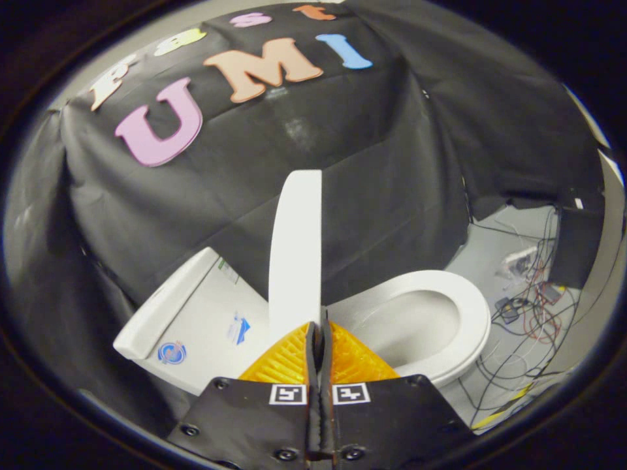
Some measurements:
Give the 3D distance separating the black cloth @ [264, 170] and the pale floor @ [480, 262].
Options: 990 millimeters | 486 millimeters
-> 990 millimeters
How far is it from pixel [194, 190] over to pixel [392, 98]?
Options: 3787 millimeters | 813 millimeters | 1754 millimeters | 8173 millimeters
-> 813 millimeters
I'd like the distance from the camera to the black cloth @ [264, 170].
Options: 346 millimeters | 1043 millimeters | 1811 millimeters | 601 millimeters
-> 601 millimeters
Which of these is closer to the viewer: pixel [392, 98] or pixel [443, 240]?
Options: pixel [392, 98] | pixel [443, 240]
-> pixel [392, 98]
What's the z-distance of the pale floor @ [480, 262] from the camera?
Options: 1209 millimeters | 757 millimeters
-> 757 millimeters
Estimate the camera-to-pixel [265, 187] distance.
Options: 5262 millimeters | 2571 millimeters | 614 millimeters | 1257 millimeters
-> 614 millimeters
